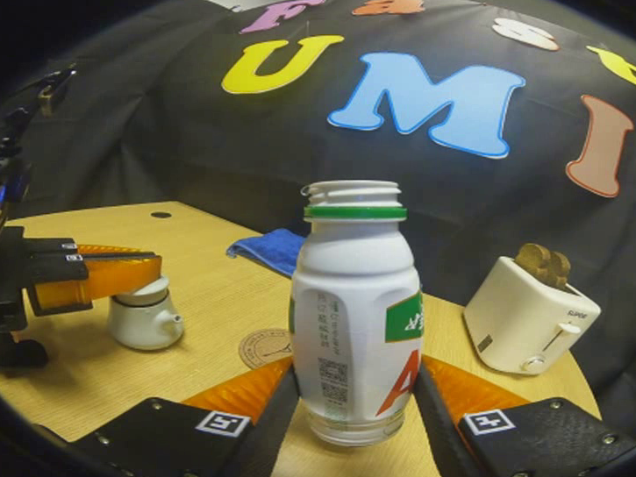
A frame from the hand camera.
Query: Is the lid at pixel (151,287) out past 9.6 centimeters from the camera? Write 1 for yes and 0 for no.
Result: 1
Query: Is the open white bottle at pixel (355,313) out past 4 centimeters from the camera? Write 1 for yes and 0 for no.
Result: 1
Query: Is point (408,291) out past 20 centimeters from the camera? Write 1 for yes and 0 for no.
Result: 0
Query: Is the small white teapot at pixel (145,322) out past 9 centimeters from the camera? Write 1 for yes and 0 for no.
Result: 1
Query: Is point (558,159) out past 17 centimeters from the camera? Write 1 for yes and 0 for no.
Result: 1
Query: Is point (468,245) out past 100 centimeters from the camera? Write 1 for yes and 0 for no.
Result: 0
